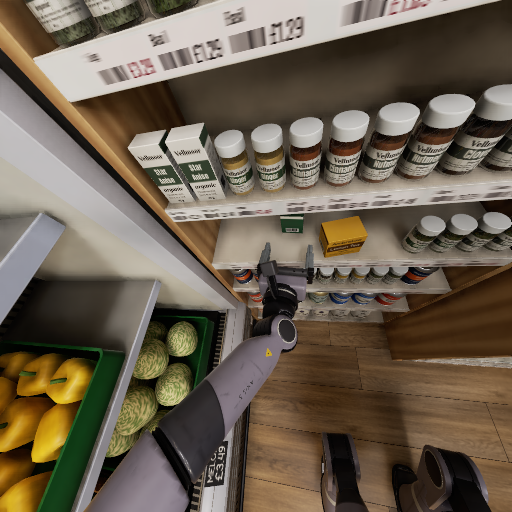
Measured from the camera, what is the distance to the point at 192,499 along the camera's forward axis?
0.65 metres

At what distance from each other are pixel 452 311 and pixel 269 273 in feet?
2.35

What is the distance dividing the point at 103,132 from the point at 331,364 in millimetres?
1303

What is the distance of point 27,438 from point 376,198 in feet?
2.68

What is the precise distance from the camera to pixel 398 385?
98.8cm

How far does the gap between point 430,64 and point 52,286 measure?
45.19 inches

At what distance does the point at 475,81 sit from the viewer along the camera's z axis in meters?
0.35

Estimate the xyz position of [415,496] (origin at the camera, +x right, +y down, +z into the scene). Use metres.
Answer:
(0.559, 0.843, 0.670)

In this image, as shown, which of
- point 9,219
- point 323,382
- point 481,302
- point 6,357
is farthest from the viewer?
point 323,382

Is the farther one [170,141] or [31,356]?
[31,356]

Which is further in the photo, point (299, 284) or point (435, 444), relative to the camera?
point (435, 444)

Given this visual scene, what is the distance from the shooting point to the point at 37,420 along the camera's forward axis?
0.40 metres

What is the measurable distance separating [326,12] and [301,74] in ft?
0.86

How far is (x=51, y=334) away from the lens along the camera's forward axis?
1.868 ft

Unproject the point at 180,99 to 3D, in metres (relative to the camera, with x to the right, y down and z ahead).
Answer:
(-0.160, -0.332, 0.406)

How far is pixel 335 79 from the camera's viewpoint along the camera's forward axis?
0.36m

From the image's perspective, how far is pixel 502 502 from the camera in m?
0.76

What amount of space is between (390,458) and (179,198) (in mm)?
1379

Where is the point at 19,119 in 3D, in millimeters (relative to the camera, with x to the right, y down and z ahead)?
(-247, -143, 200)

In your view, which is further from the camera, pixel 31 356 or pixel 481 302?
pixel 481 302

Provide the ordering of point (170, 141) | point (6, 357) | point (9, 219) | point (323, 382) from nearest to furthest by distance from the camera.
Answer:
point (170, 141) → point (9, 219) → point (6, 357) → point (323, 382)

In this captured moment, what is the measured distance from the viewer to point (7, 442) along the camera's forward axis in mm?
370

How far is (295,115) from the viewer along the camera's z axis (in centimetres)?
41.6
